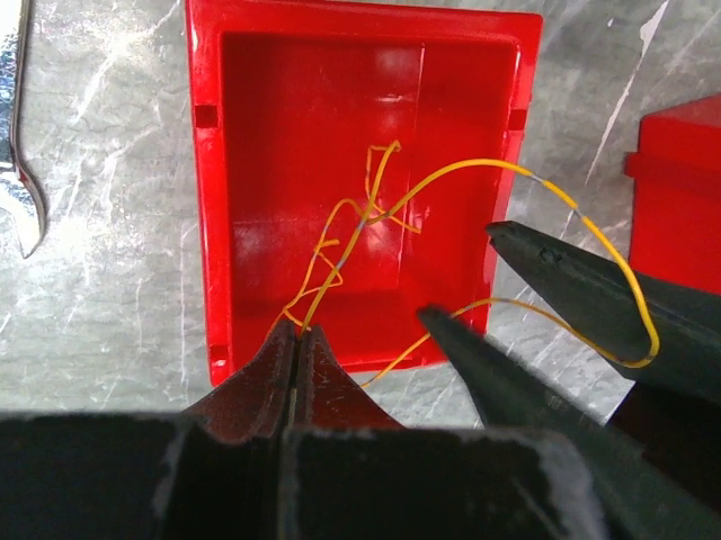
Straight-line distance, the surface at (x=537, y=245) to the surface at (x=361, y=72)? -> about 13.7 cm
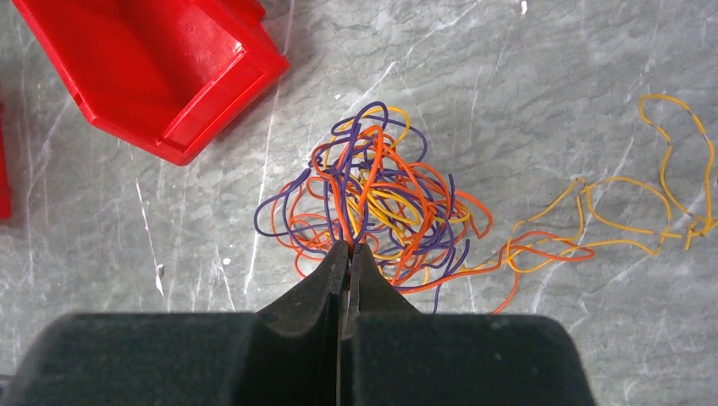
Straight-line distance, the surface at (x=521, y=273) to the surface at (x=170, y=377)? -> about 24.6 cm
